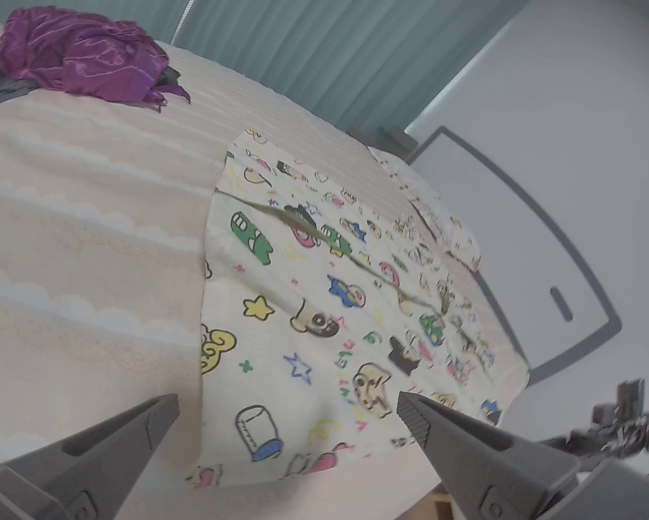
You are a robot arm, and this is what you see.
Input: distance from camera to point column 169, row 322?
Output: Approx. 116 mm
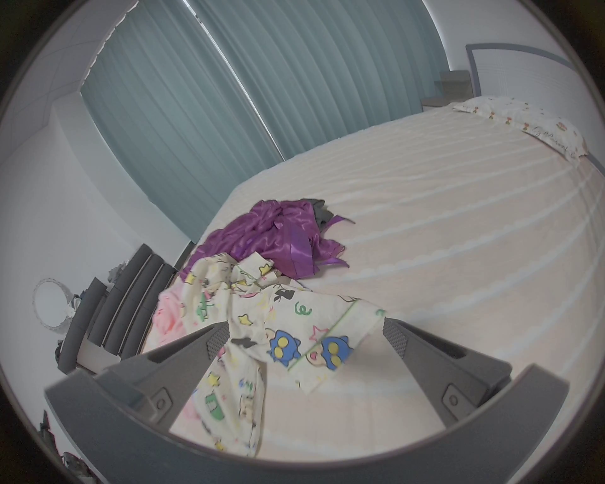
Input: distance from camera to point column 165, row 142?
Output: Approx. 1124 mm
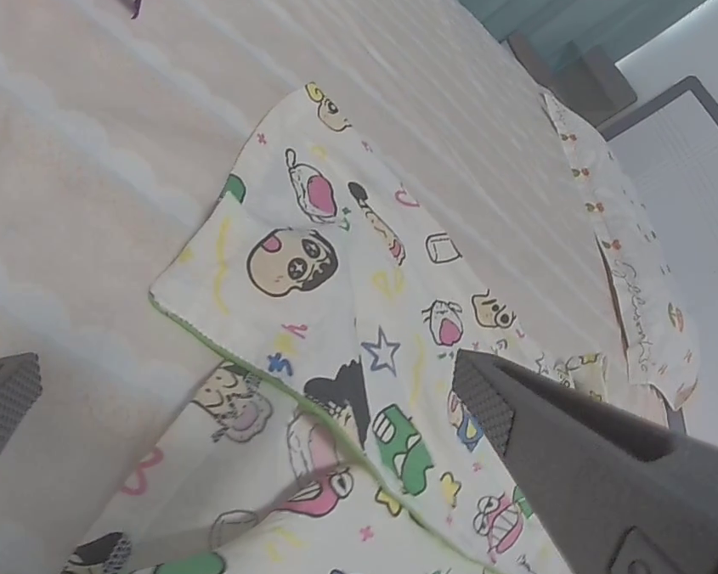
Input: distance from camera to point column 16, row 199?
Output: Approx. 132 mm
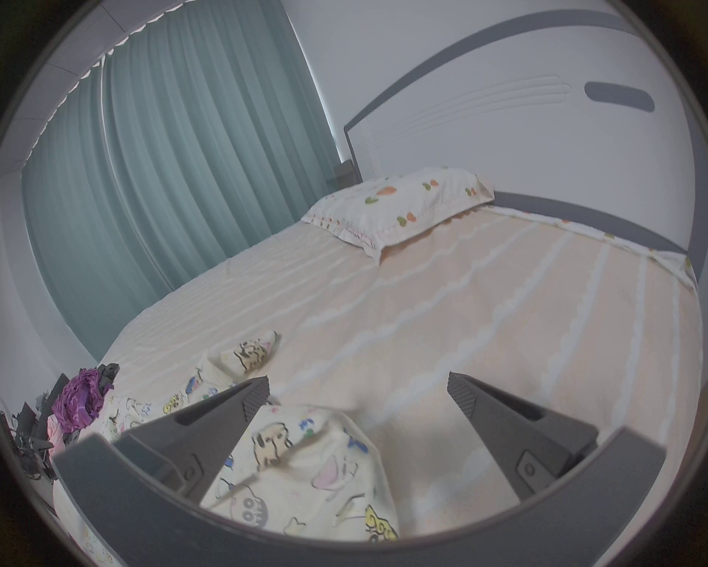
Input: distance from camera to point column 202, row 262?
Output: Approx. 1214 mm
